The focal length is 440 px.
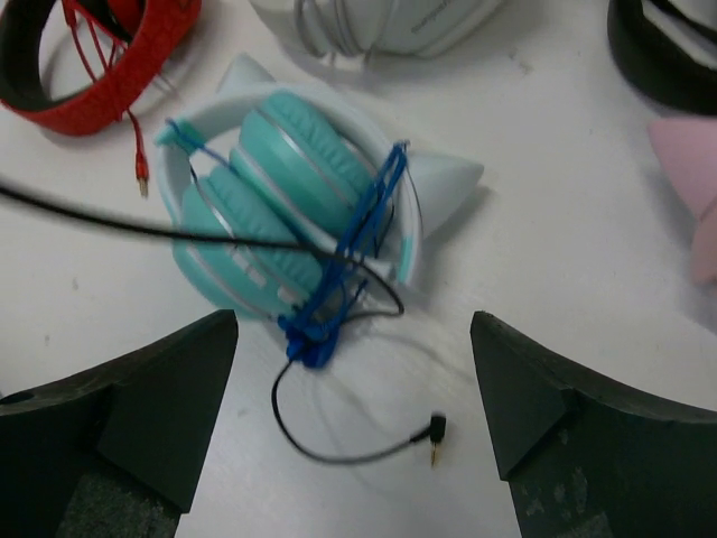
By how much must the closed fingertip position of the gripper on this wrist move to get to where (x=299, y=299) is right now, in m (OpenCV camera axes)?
(-0.028, -0.002, 0.067)

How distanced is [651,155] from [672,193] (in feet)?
0.082

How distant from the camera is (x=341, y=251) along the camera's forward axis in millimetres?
218

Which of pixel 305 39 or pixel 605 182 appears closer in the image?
pixel 605 182

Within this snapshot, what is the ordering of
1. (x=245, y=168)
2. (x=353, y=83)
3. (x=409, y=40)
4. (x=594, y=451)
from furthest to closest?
(x=353, y=83), (x=409, y=40), (x=245, y=168), (x=594, y=451)

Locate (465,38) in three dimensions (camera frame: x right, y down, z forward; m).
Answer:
(0.066, -0.154, 0.296)

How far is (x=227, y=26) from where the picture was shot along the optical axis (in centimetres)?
35.7

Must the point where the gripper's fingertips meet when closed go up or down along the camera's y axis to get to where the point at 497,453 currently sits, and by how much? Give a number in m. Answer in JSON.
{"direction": "down", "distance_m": 0.032}

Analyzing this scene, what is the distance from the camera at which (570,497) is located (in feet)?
0.250

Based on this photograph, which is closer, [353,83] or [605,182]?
[605,182]

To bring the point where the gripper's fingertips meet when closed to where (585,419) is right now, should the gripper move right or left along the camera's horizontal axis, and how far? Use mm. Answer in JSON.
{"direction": "right", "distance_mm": 41}

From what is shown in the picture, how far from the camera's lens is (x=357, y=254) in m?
0.218

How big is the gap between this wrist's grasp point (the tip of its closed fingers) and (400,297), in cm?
10.2

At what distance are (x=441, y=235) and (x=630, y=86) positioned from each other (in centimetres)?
14.2

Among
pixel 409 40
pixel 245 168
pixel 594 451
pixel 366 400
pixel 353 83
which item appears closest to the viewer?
pixel 594 451

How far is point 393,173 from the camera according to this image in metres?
0.217

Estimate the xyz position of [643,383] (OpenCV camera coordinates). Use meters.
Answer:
(0.130, 0.056, 0.206)

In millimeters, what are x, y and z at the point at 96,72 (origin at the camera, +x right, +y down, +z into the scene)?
(-236, -169, 379)

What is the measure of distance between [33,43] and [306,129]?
1.123 feet

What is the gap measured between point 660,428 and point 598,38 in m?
0.292

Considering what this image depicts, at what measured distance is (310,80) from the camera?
317 millimetres

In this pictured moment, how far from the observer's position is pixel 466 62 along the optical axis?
290mm

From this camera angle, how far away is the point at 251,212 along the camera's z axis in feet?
0.657

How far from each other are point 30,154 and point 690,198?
46.4cm

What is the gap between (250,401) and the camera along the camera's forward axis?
0.818ft

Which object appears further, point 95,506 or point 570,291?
point 570,291

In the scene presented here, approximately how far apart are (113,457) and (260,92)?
0.210 m
